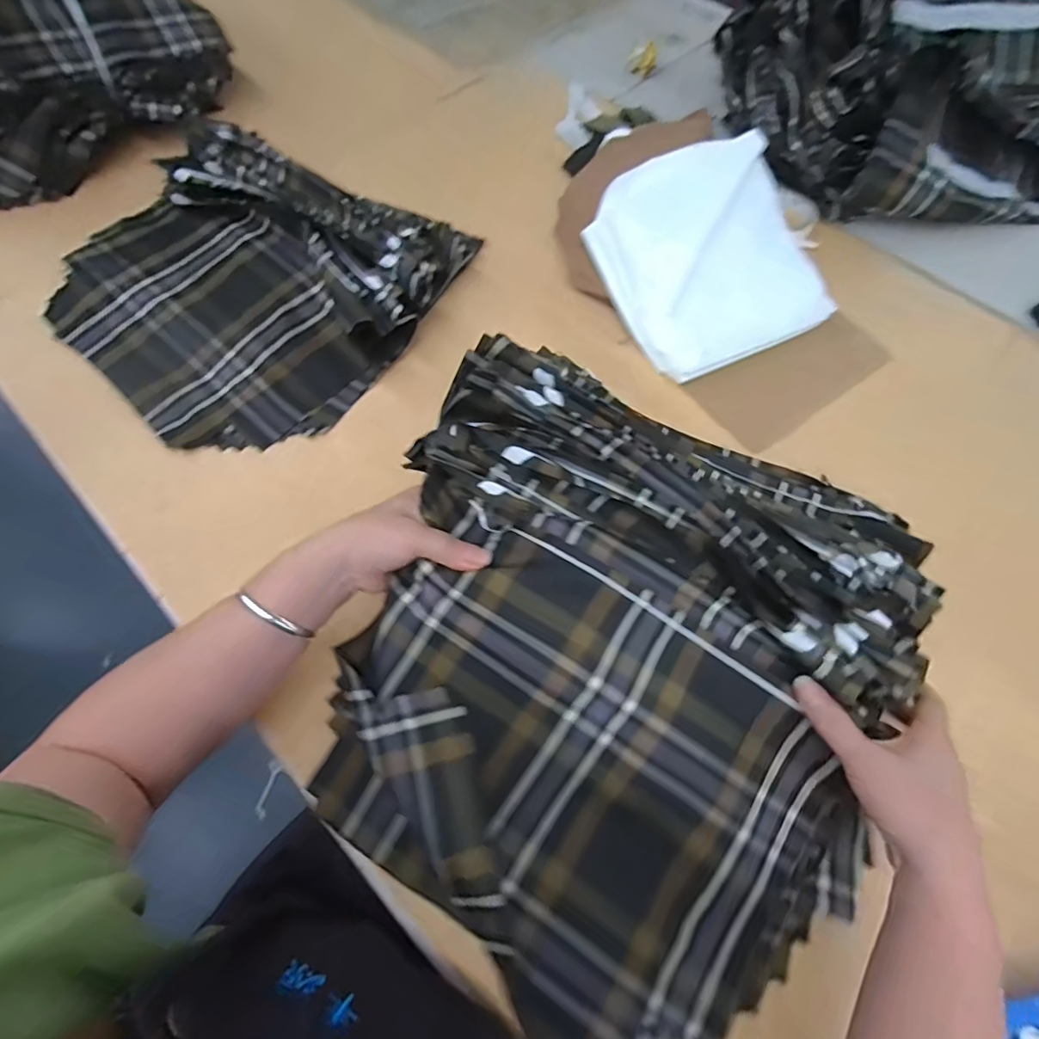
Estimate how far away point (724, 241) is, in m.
0.517
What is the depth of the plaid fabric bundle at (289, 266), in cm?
56.4
